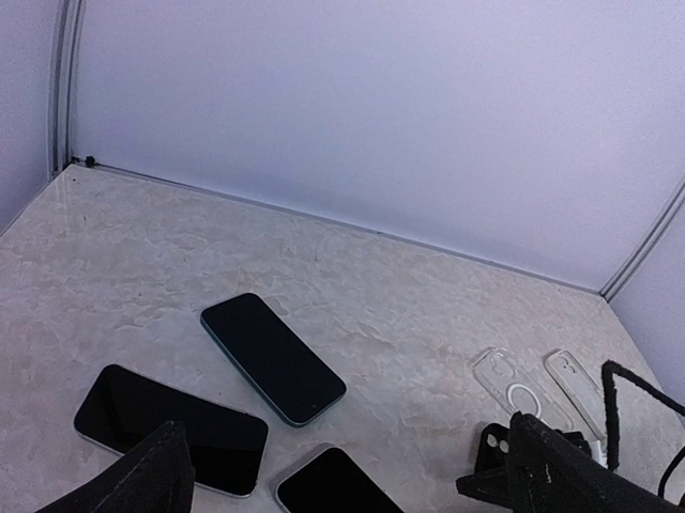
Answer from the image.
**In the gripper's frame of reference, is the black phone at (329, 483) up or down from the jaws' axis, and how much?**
down 18.1 cm

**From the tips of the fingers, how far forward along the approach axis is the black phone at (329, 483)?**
9.0 cm

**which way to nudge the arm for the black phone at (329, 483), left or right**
left

